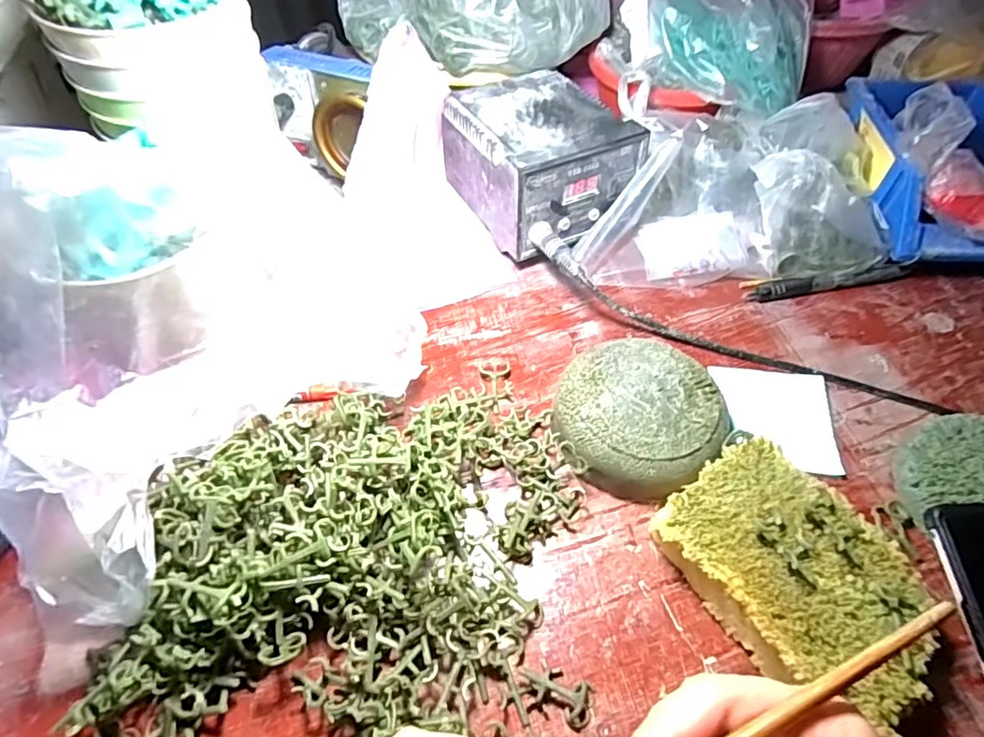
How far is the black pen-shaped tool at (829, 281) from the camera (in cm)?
45.0
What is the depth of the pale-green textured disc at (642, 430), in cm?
35.6
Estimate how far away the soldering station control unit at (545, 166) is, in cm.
47.1
